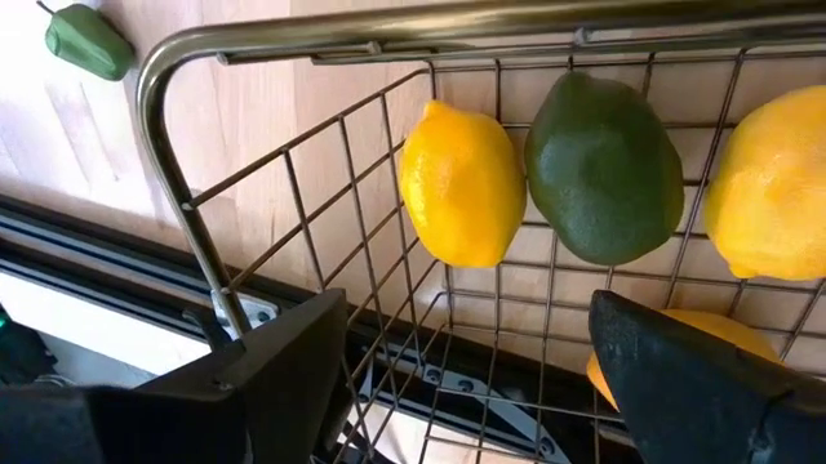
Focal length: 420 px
Operator: If this image were rotated a full 360 degrees, on which side of the dark green round fruit @ (603, 166) would the lemon @ (462, 179) be, right or left?
Robot: left
Operator: If the lemon @ (462, 179) and the dark green round fruit @ (603, 166) were packed into a tray keeping their left-to-right order from the photo, which end would the dark green round fruit @ (603, 166) go in, left or right?
Robot: right
